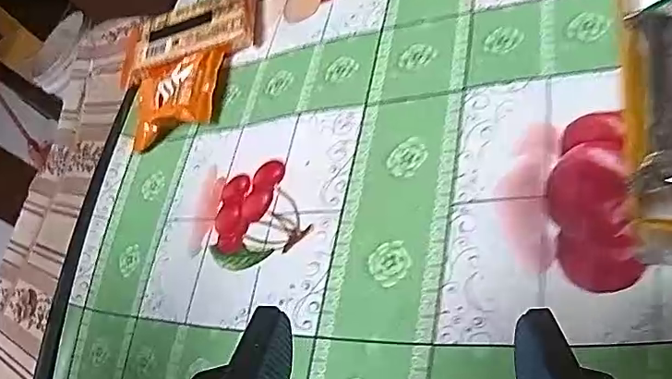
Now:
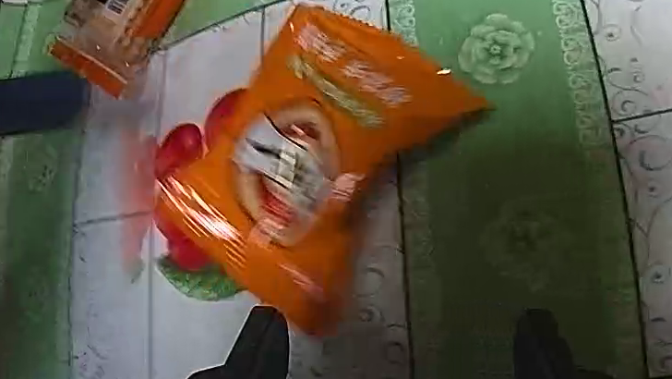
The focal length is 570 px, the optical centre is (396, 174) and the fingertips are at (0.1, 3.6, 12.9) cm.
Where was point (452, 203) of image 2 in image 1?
[361, 236]
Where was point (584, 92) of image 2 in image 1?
[443, 186]
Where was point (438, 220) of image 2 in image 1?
[351, 244]
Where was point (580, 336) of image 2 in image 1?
[404, 314]
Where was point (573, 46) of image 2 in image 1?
[446, 160]
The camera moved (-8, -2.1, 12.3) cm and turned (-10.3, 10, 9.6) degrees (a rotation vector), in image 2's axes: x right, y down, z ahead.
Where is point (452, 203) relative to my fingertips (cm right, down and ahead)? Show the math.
Match in image 1: (361, 236)
Lens distortion: small
With the camera's turn undone = (361, 236) rotated by (10.3, -10, -9.6) degrees = (262, 147)
Parallax in x = 262 - 452 = -190 px
Pixels from centre = 262 - 396 = -134 px
Depth = (focal length * move right - pixels from centre * move ahead) / parallax = (570 * (-8) - (-134) * 12.3) / (-190) = (-4560 - (-1648.2)) / (-190) = -2911.8 / (-190) = 15.3 cm
Right of the camera = (x - centre x) * depth / focal length = (452 - 396) * 15.3 / 570 = 1.5 cm
Down from the camera = (y - centre y) * depth / focal length = (203 - 174) * 15.3 / 570 = 0.8 cm
From the fingertips = (right, down, depth) - fingertips = (1.5, 0.8, 15.3) - (0.1, 3.6, 12.9) = (1.4, -2.8, 2.4) cm
Would the fingertips close on that exact spot? no
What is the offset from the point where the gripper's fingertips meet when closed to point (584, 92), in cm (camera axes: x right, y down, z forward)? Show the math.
Match in image 1: (443, 186)
Lens distortion: small
With the camera's turn undone = (443, 186) rotated by (10.3, -10, -9.6) degrees = (336, 83)
Parallax in x = 336 - 584 = -248 px
Pixels from centre = 336 - 396 = -60 px
Depth = (focal length * move right - pixels from centre * move ahead) / parallax = (570 * (-8) - (-60) * 12.3) / (-248) = (-4560 - (-738)) / (-248) = -3822 / (-248) = 15.4 cm
Right of the camera ≈ 5.3 cm
Down from the camera ≈ -2.3 cm
From the fingertips = (right, down, depth) - fingertips = (5.3, -2.3, 15.4) - (0.1, 3.6, 12.9) = (5.2, -5.9, 2.5) cm
Would the fingertips close on that exact spot? no
